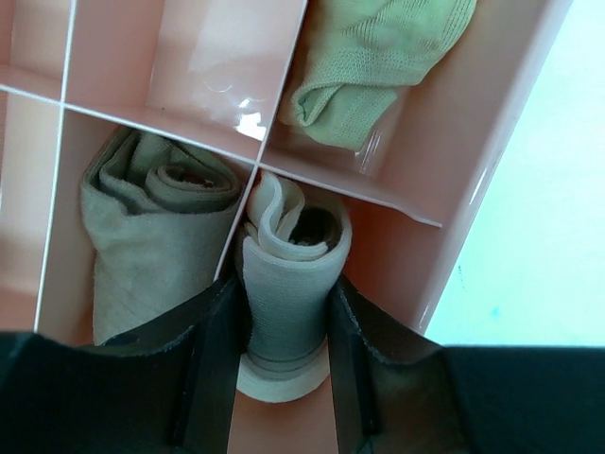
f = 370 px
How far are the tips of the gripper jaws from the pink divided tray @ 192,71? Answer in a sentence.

The pink divided tray @ 192,71 is located 9.9 centimeters from the end effector's fingertips.

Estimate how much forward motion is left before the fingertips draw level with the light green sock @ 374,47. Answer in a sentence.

The forward offset of the light green sock @ 374,47 from the gripper's fingertips along the gripper's pointing direction is 5.7 centimeters.

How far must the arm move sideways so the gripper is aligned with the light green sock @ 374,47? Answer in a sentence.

With respect to the gripper tips, the lateral displacement of the light green sock @ 374,47 is 3.2 centimeters right.

